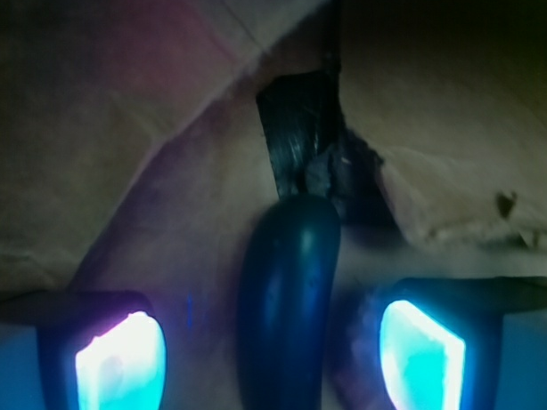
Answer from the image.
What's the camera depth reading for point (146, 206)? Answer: Relative to the camera, point (146, 206) sits at a depth of 9.7 cm.
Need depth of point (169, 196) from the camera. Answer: The distance between the lens and point (169, 196) is 9.6 cm.
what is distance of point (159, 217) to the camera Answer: The distance between the camera and point (159, 217) comes out to 9.6 cm.
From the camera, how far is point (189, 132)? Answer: Point (189, 132) is at a depth of 9.7 cm.
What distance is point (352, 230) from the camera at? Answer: The z-distance from the camera to point (352, 230) is 8.7 cm.
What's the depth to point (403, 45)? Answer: The z-distance from the camera to point (403, 45) is 8.4 cm.
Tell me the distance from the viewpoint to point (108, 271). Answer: In camera coordinates, point (108, 271) has a depth of 9.6 cm.
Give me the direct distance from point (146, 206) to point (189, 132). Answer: Point (146, 206) and point (189, 132) are 2.9 cm apart.
